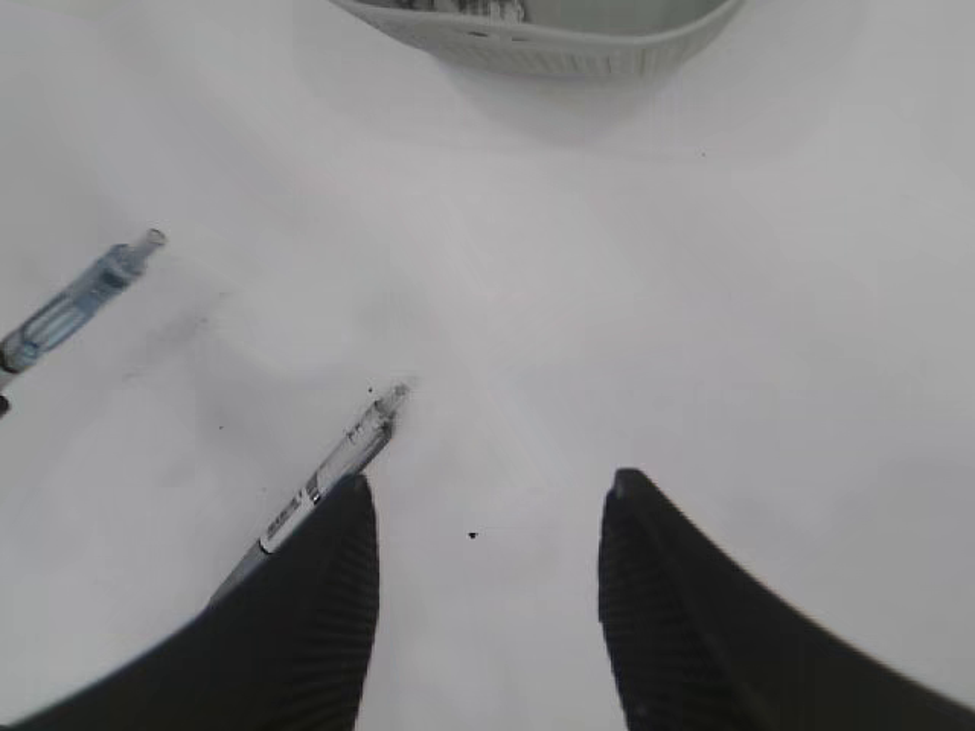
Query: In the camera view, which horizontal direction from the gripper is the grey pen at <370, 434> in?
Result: left
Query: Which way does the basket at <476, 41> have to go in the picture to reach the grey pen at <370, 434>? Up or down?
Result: down
